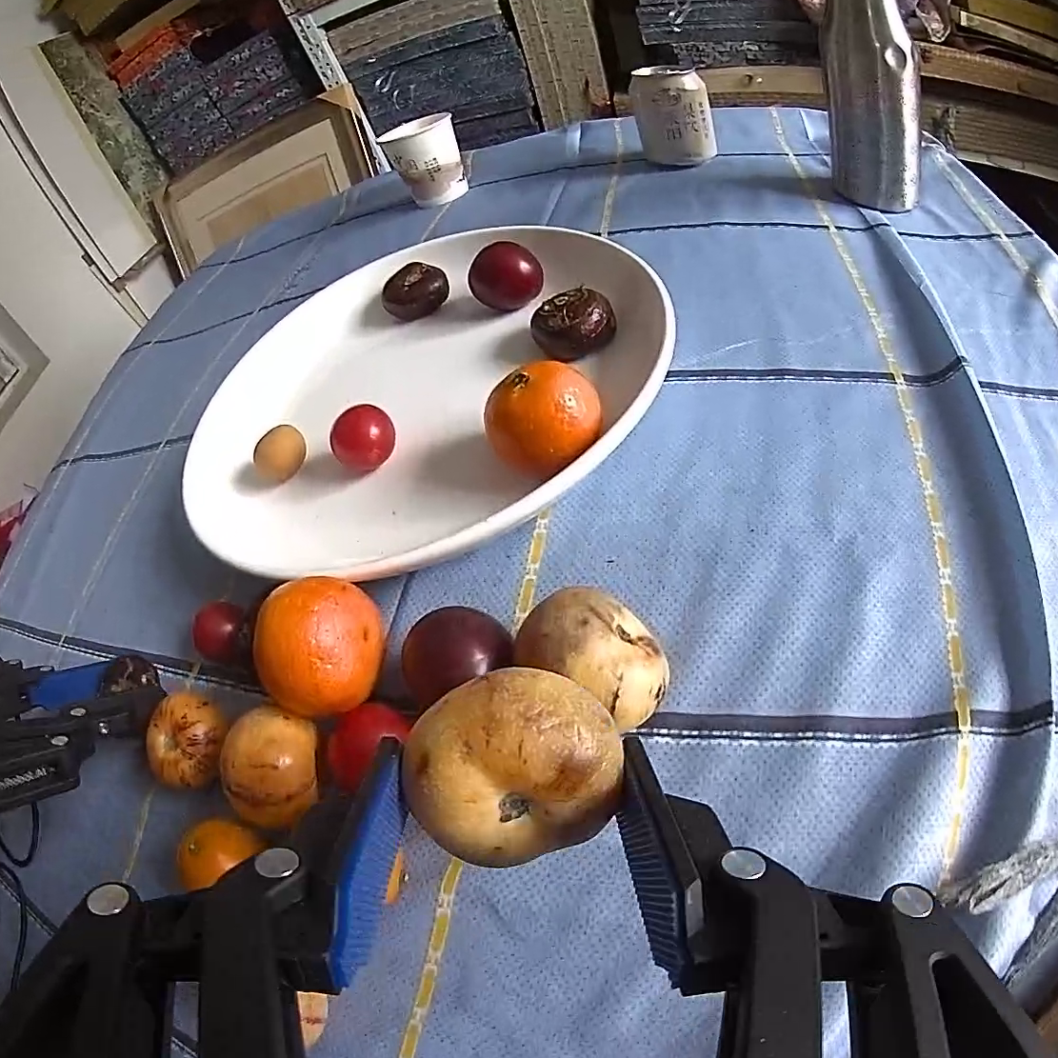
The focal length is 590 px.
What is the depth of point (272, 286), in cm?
47.0
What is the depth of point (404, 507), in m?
0.24
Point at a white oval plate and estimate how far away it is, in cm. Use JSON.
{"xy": [223, 526], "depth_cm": 24.8}
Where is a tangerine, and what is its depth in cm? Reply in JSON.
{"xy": [544, 417], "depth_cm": 19.9}
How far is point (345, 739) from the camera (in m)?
0.18
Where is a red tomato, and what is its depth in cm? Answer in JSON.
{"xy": [362, 439], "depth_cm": 24.4}
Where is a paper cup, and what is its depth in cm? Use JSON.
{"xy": [427, 161], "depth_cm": 41.2}
